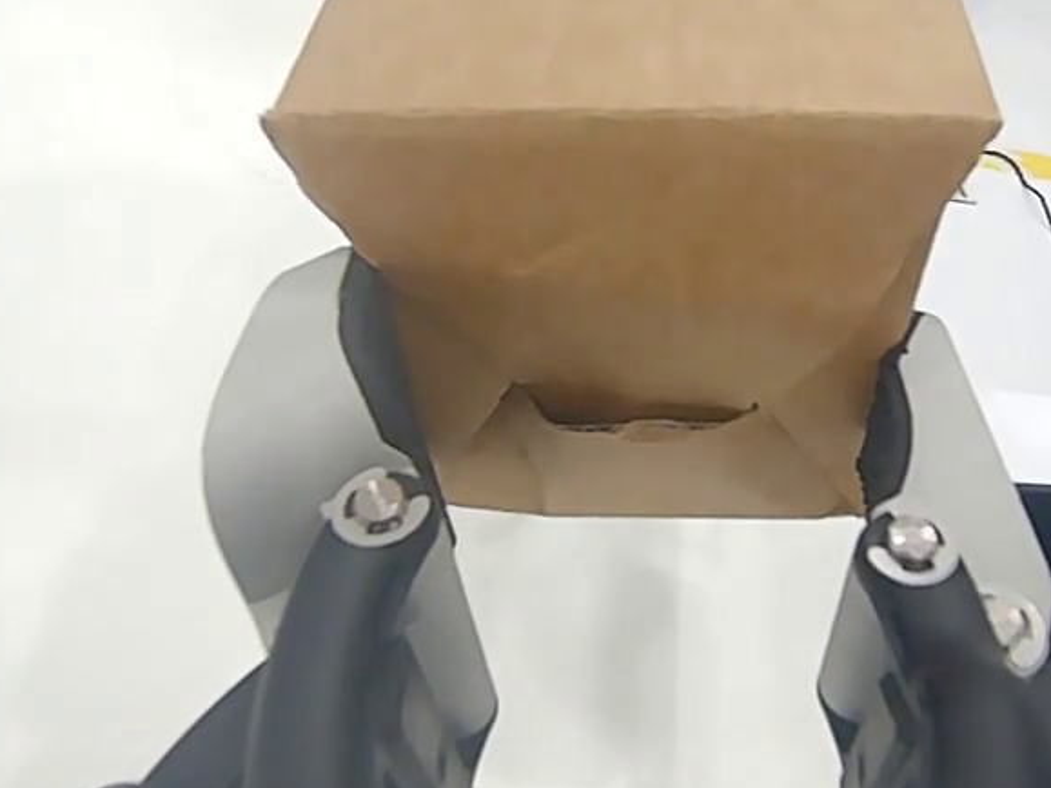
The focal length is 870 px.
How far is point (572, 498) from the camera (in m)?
0.144
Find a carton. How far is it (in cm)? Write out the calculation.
Location: (648, 33)
Opposite edges: (290, 170), (964, 177)
Size in pixels = sqrt((964 - 290)^2 + (177 - 170)^2) = 674 px
Actual size: about 7.2 cm
Depth = focal length * actual size / size in pixels = 870 * 7.2 / 674 = 9.3 cm
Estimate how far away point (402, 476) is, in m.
0.090
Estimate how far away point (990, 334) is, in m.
1.480
